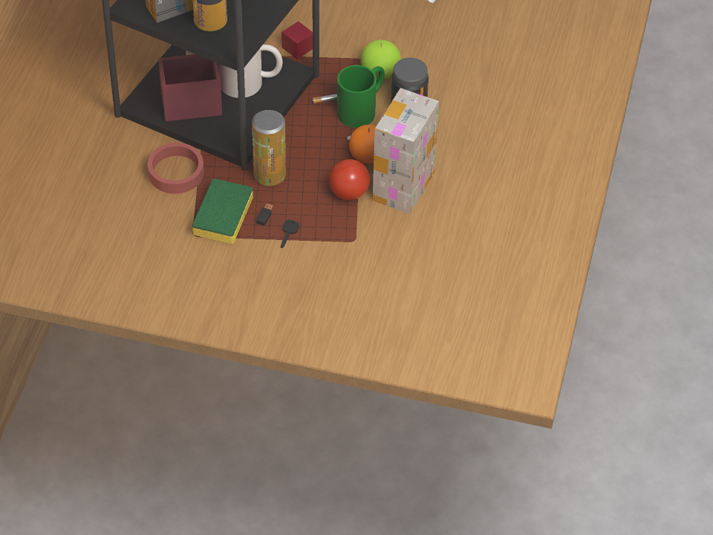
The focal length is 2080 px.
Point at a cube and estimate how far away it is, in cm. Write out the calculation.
Pixel: (297, 40)
Edges: (289, 27), (306, 53)
Span in the image = √((306 - 289)² + (53 - 27)²) = 31 px
Physical span ≈ 5.3 cm
Depth = focal length · physical span / span in the image = 2080 · 5.3 / 31 = 355.6 cm
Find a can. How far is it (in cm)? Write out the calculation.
Pixel: (269, 148)
Edges: (252, 148), (284, 147)
Span in the image = √((284 - 252)² + (148 - 147)²) = 32 px
Physical span ≈ 5.2 cm
Depth = focal length · physical span / span in the image = 2080 · 5.2 / 32 = 338.0 cm
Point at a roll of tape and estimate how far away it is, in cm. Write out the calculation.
Pixel: (178, 183)
Edges: (148, 168), (203, 168)
Span in the image = 203 - 148 = 55 px
Physical span ≈ 9.0 cm
Depth = focal length · physical span / span in the image = 2080 · 9.0 / 55 = 340.4 cm
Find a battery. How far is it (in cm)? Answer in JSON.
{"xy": [324, 99], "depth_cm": 353.6}
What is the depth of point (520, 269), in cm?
331.9
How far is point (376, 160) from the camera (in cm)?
332.5
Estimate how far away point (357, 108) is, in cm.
347.2
